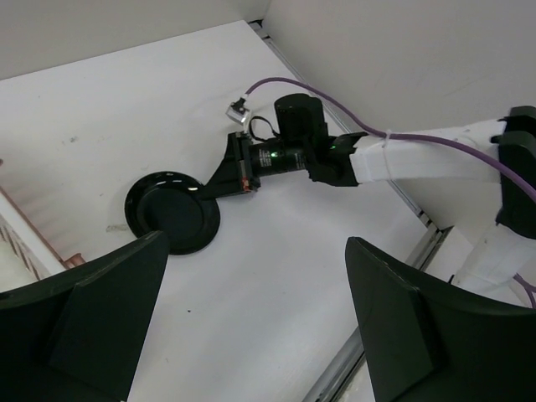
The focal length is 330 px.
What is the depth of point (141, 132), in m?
0.585
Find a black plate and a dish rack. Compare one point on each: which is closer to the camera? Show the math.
Black plate: at (162, 203), depth ≈ 53.4 cm
Dish rack: at (38, 255), depth ≈ 30.0 cm
Compare the depths: 30.0 < 53.4
Closer to the camera: dish rack
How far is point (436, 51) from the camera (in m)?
0.647
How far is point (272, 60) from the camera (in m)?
0.810
